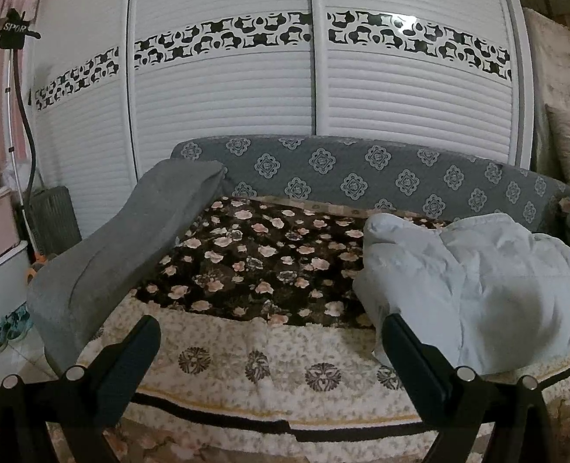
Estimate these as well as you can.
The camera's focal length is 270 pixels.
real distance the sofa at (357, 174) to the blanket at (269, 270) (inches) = 17.0
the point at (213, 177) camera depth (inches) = 30.2
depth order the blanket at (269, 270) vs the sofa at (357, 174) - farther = sofa
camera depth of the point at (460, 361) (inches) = 10.0
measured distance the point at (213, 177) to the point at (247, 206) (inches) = 5.3
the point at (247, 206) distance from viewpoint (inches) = 30.2
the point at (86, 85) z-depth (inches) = 38.9
